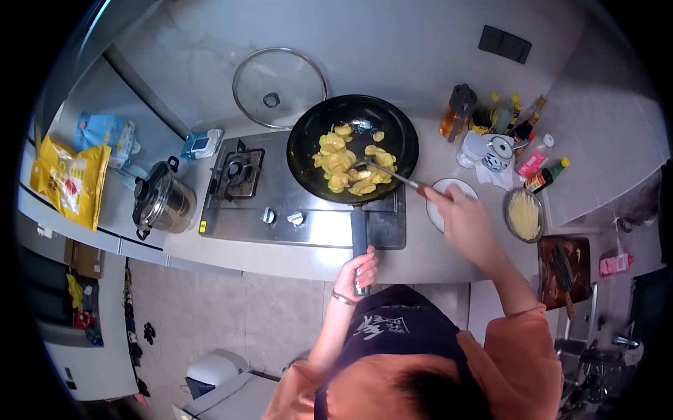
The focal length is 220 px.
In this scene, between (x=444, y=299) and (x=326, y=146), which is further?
(x=444, y=299)

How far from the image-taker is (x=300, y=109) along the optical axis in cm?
77.7

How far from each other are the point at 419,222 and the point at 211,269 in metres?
1.658

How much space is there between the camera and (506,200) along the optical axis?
58.3cm

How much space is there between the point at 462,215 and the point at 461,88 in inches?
19.86

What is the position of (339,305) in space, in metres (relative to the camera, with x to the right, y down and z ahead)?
(-0.014, 0.170, 0.382)

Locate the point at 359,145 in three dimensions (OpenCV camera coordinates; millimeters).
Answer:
(36, -204, 616)

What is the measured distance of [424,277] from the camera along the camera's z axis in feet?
1.816

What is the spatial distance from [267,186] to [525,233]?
874 mm

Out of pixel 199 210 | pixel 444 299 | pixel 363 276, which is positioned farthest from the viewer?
pixel 444 299

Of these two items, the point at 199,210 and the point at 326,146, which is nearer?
the point at 326,146

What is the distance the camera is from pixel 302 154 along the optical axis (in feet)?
1.840

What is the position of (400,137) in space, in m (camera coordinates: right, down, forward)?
(0.135, -0.197, 0.513)

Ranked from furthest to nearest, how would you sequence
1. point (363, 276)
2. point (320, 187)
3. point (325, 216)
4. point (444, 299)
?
point (444, 299), point (325, 216), point (320, 187), point (363, 276)

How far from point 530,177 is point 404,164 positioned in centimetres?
53.3

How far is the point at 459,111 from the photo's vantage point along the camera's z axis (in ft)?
1.787

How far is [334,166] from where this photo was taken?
1.902ft

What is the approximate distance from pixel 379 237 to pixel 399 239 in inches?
2.28

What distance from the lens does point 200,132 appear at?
0.784 metres

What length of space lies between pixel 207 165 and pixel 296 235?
552 millimetres

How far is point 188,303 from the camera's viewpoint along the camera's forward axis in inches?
56.63

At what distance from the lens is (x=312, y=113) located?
1.831 ft

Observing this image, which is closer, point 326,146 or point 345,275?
point 345,275
